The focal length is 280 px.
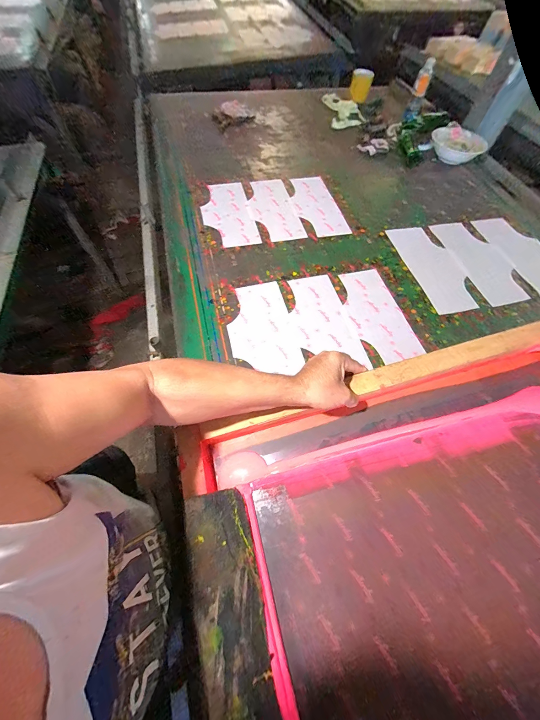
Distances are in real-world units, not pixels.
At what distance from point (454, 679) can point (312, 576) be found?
0.654 feet

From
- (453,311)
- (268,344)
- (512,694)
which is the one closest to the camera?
(512,694)

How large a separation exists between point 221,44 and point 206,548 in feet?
7.936

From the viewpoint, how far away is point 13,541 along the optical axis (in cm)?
18.4

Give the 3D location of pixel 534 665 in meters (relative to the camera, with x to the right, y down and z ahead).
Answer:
(0.332, 0.384, 0.350)

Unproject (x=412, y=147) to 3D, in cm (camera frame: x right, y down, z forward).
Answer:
(54.3, -81.3, 106.5)

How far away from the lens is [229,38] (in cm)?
164.4

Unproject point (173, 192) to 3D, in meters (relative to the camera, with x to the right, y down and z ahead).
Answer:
(-0.307, -0.533, 0.886)

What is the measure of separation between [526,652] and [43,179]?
1.683 metres

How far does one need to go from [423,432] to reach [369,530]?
18.7cm

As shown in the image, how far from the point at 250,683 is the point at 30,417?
1.329 ft

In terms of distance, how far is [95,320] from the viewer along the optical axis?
1126 millimetres

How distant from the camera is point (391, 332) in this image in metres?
0.665

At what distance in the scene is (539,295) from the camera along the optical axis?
740 mm

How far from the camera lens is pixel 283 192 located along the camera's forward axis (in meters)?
0.914

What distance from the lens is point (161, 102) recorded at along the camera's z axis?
1.079 meters

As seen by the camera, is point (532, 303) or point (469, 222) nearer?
point (532, 303)

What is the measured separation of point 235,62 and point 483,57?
1.518 meters

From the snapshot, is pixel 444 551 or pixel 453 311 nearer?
pixel 444 551

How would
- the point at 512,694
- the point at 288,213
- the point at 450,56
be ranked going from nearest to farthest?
the point at 512,694
the point at 288,213
the point at 450,56

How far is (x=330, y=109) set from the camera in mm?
1209

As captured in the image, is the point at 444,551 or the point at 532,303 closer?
the point at 444,551

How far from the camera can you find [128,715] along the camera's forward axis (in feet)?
0.844
